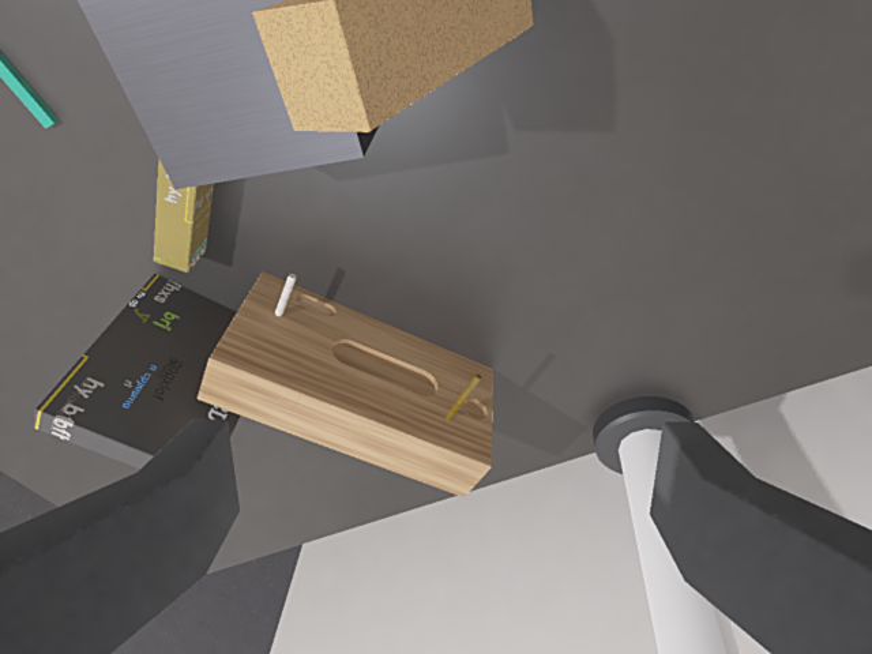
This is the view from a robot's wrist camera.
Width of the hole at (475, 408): 2.0 cm
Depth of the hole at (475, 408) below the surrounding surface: 0.5 cm
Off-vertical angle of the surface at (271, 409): 90 degrees
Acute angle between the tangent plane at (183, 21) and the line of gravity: 90 degrees
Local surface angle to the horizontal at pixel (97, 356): 90 degrees
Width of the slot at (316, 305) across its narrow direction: 1.4 cm
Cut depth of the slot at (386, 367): 0.4 cm
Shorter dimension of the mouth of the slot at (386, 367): 2.7 cm
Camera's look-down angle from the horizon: 51 degrees
